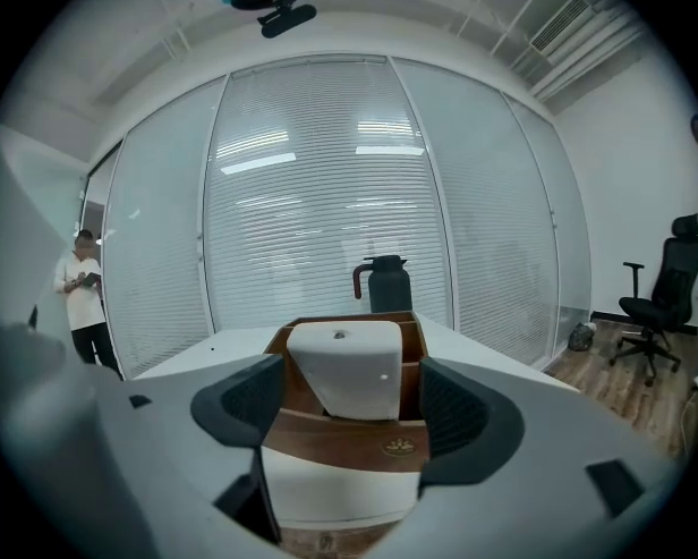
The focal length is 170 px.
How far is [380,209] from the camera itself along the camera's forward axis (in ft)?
2.200

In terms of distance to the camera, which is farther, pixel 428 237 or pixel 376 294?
pixel 428 237

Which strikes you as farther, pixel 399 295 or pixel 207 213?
pixel 207 213

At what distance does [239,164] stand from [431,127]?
0.979 meters

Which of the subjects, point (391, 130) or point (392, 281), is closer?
point (392, 281)

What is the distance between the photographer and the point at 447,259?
0.693 meters

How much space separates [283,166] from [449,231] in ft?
2.581

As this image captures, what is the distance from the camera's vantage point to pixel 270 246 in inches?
25.68

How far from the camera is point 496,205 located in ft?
2.287

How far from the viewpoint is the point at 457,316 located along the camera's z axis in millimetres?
697

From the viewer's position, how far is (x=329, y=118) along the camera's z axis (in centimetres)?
63.6

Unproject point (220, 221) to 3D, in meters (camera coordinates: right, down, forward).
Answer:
(-0.569, -0.252, 0.631)

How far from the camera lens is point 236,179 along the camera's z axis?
24.69 inches

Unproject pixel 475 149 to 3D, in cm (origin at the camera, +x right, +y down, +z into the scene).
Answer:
(70.9, -72.9, 68.0)

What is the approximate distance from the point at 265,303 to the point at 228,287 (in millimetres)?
185

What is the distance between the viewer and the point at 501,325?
0.722 meters

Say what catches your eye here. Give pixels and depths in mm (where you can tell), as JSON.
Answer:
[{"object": "dark jug", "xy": [384, 285], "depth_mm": 509}, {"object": "wooden organizer", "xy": [339, 440]}]

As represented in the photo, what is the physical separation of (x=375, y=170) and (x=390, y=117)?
1.175 feet
